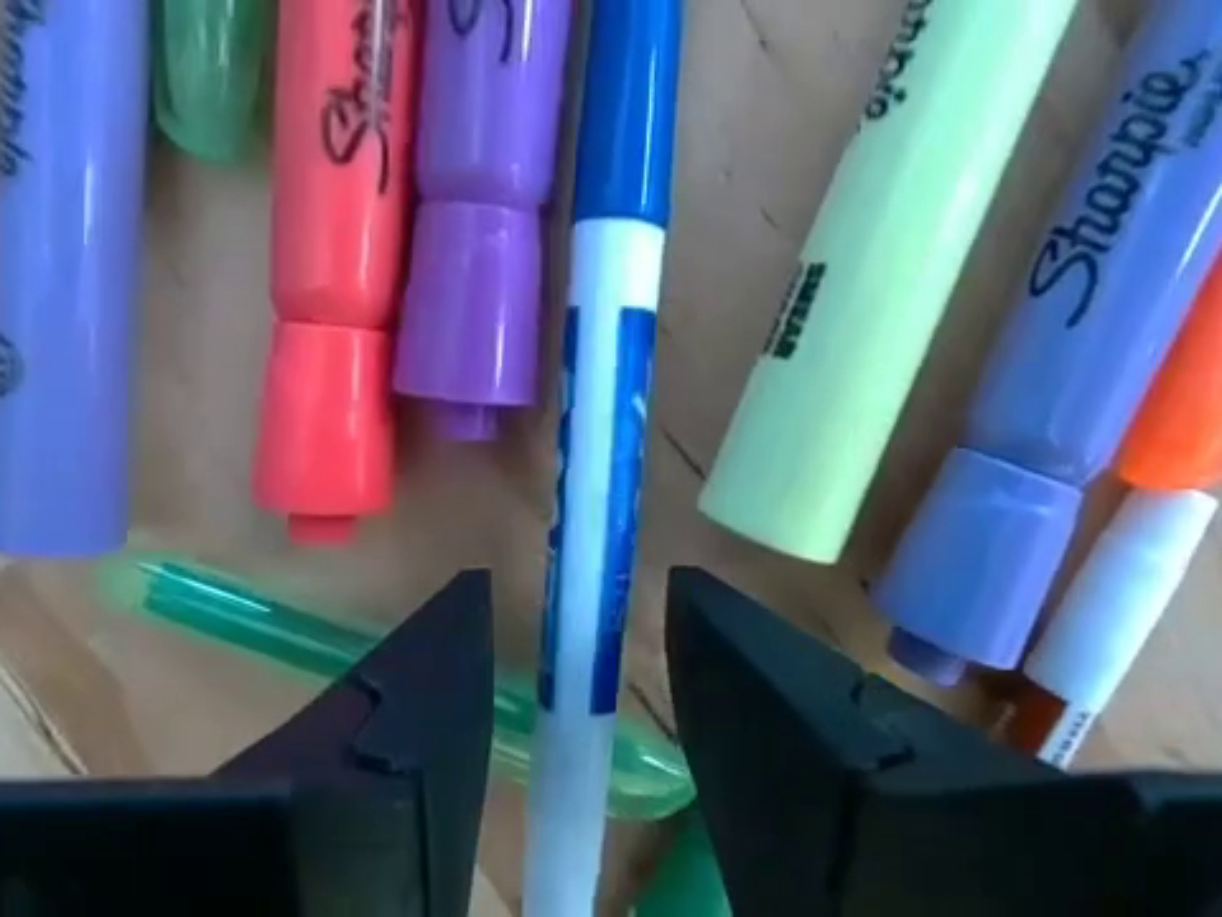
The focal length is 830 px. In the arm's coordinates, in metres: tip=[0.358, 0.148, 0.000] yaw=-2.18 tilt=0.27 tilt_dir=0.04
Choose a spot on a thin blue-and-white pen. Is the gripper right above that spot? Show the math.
Thin blue-and-white pen: at (589, 383)
Where the gripper would land: (589, 600)
Error right in the image ~ 0.000 m
Error up in the image ~ 0.029 m
Image right, in the arm's axes = (cos(yaw), sin(yaw)) = (cos(-2.18), sin(-2.18)) = (-0.572, -0.820)
Image up, in the arm's axes = (-sin(yaw), cos(yaw)) = (0.820, -0.572)
Move = error right * image right + error up * image up = 0.000 * (-0.572, -0.820) + 0.029 * (0.820, -0.572) = (0.024, -0.017) m
Target = tip + move = (0.358, 0.148) + (0.024, -0.017) = (0.382, 0.131) m
Distance to move = sqrt(0.024**2 + (-0.017)**2) = 0.029 m
Lined up (within 0.02 m)? 0.029 >= 0.02, so no
